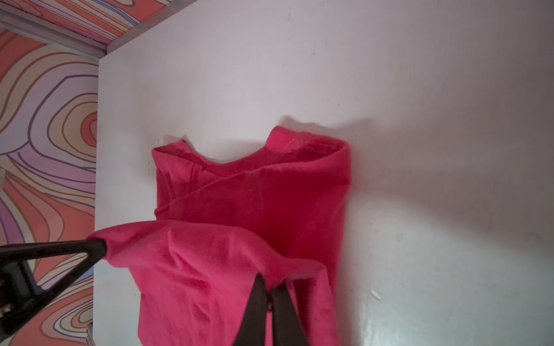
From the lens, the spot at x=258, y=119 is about 6.8 inches away.
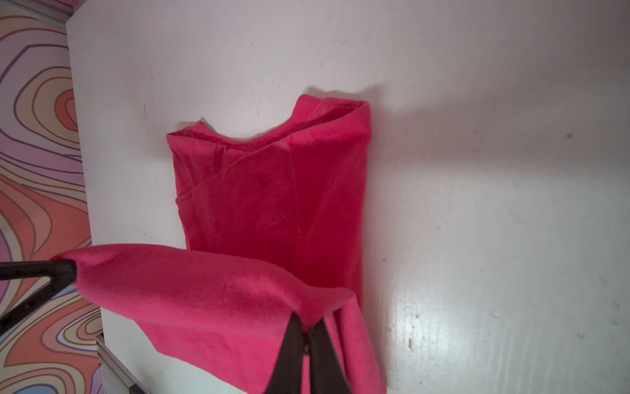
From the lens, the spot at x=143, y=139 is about 13.5 inches away.
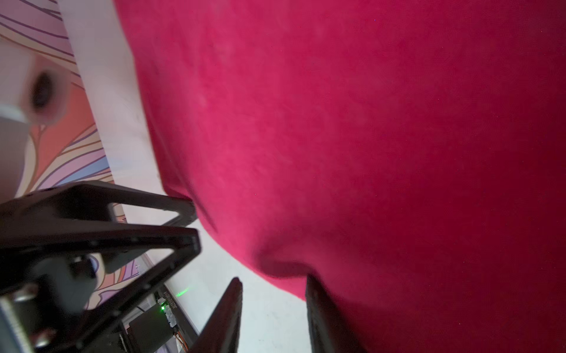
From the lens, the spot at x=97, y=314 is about 3.8 inches away.
